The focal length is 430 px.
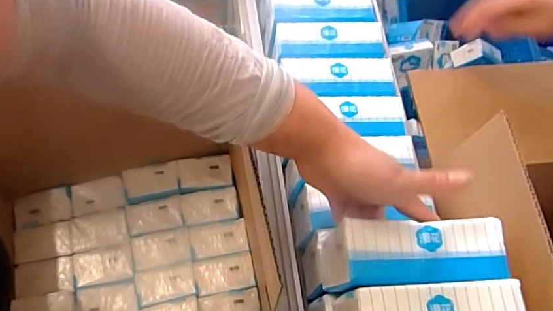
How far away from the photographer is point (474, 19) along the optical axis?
0.584 metres

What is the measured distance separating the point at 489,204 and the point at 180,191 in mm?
424

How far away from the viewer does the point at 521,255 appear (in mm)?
382

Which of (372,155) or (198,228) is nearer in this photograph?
(372,155)

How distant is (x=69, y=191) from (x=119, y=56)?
434 millimetres

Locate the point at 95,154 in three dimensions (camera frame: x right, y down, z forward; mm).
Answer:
(-265, -2, 606)

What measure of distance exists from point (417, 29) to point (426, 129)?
0.846 meters

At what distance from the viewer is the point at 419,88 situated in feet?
1.993

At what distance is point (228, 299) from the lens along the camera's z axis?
23.51 inches

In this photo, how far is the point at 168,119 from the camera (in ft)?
1.126

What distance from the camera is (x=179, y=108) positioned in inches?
12.98

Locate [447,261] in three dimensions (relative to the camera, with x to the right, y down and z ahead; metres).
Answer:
(0.143, 0.090, 0.377)

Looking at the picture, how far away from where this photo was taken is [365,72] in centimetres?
56.6

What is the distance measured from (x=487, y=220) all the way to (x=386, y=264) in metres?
0.106

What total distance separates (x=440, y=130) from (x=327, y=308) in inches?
11.70

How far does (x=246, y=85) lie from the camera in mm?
324

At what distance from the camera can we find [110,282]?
1.930 ft

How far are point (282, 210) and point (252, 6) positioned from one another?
0.311 m

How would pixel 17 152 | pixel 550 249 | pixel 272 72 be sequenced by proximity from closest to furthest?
pixel 272 72 < pixel 550 249 < pixel 17 152

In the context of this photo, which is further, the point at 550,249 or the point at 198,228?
the point at 198,228

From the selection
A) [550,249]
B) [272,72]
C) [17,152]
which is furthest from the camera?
[17,152]

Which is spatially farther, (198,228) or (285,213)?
(198,228)

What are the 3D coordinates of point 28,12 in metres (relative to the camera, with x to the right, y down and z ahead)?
(-0.141, -0.082, 0.239)
